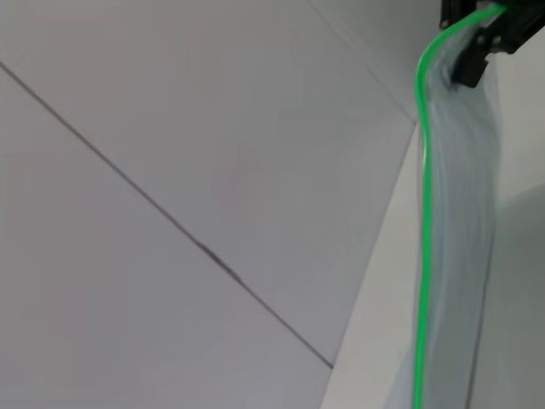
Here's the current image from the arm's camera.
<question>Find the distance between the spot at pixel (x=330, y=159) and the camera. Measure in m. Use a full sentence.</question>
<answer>The range from the camera to the spot at pixel (x=330, y=159) is 0.611 metres.</answer>
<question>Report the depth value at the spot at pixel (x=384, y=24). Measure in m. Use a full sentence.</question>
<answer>The camera sees the spot at pixel (x=384, y=24) at a depth of 0.704 metres.</answer>
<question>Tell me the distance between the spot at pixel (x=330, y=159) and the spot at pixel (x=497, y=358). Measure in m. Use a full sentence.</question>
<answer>The distance separating the spot at pixel (x=330, y=159) and the spot at pixel (x=497, y=358) is roughly 0.280 metres.</answer>
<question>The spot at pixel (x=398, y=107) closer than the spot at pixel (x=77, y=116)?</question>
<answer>no</answer>
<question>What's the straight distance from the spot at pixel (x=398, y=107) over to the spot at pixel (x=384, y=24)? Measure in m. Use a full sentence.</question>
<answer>The distance from the spot at pixel (x=398, y=107) to the spot at pixel (x=384, y=24) is 0.105 metres.</answer>
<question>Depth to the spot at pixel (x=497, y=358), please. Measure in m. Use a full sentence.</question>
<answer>The spot at pixel (x=497, y=358) is at a depth of 0.405 metres.</answer>
